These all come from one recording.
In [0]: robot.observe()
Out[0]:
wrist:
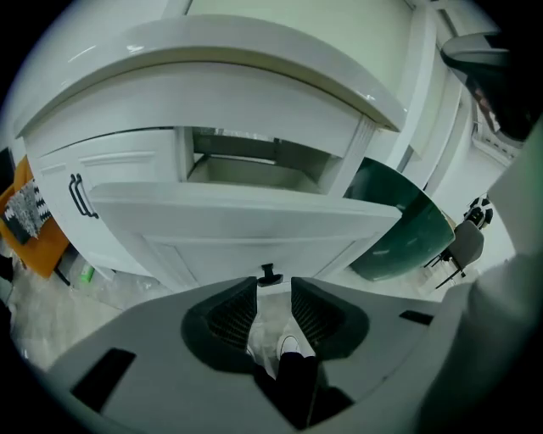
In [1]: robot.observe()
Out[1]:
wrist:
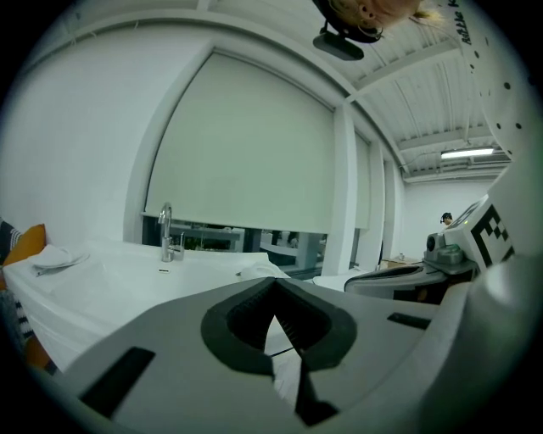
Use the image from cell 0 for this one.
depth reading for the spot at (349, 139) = 19.3 cm
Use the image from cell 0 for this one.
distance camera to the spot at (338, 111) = 15.7 cm
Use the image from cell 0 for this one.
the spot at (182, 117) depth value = 12.7 cm
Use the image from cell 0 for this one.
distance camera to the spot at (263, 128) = 16.3 cm
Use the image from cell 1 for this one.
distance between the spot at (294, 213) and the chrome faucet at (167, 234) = 88.4 cm
